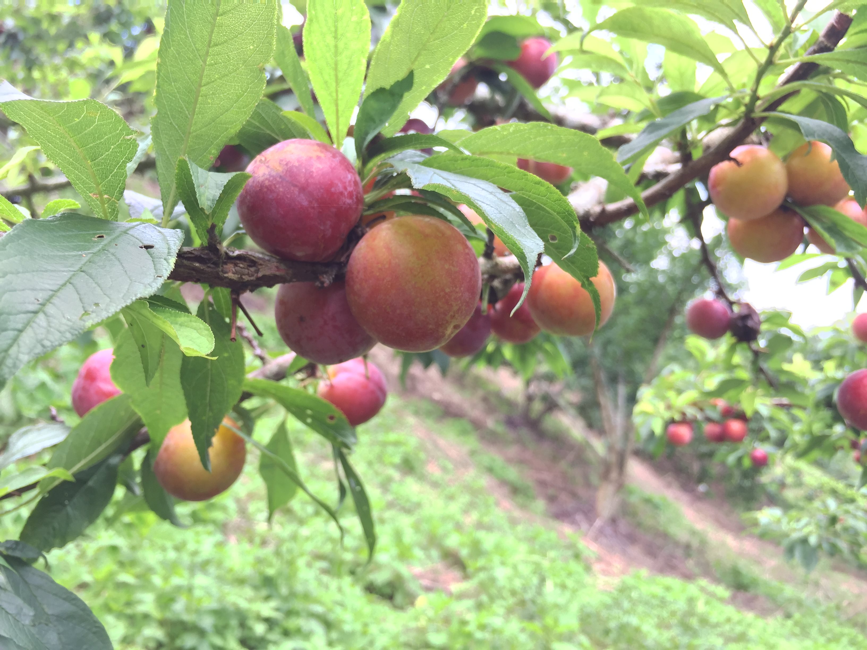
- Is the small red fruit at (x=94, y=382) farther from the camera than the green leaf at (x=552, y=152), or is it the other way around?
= small red fruit
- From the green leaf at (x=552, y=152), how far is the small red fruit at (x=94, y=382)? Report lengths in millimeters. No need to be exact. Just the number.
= 276
